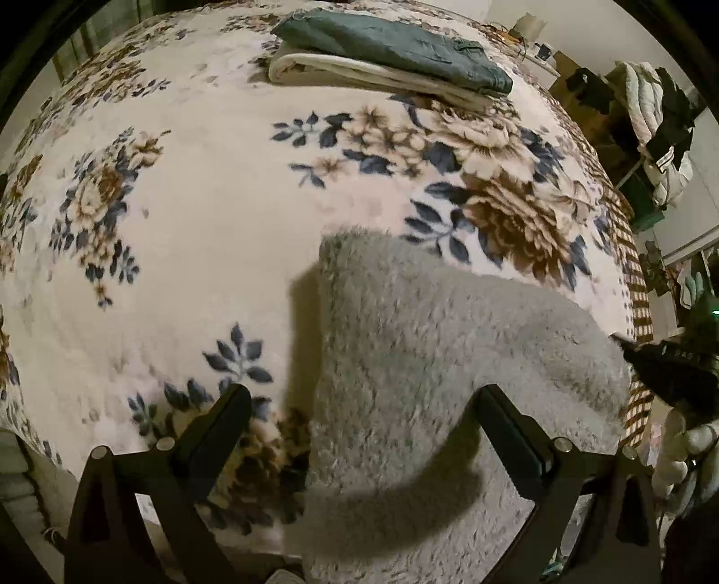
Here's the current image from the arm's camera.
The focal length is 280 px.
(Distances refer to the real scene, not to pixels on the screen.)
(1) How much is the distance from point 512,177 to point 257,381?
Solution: 33.4 centimeters
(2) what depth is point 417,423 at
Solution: 11.0 centimeters
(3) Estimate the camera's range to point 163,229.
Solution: 18.3 centimeters
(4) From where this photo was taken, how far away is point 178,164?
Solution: 20.1 centimeters
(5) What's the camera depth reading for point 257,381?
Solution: 17.8 centimeters
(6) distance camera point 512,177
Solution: 26.3 centimeters
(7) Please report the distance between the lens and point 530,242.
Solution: 24.2 centimeters
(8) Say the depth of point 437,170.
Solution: 24.4 centimeters
